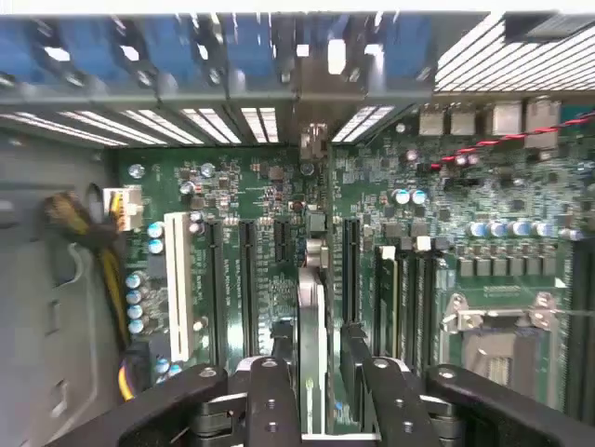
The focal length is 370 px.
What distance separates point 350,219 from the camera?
21.7cm

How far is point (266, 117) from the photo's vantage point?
13.7 cm

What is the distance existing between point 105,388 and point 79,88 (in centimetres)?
17.1

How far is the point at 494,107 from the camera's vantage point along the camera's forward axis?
19.1cm

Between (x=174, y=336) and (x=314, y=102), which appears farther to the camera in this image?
(x=174, y=336)

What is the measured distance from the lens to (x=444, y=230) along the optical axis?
0.223 metres

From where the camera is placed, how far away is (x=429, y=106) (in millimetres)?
198

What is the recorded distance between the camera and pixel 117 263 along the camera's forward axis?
0.207m

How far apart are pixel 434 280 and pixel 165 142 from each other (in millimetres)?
175

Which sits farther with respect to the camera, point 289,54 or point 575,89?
point 575,89

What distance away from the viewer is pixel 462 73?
15.1cm

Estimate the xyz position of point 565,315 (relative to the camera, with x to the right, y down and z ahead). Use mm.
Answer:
(170, 55, 229)

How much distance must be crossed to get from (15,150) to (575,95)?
26.0cm

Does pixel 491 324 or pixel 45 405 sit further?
pixel 491 324

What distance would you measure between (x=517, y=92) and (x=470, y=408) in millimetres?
157

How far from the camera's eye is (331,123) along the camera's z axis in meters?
0.148

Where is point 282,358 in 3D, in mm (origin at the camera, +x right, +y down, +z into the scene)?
(-5, 41, 114)

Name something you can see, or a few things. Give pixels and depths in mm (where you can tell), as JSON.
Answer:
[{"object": "gpu", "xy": [314, 327]}, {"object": "green motherboard", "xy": [242, 200], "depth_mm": 218}]
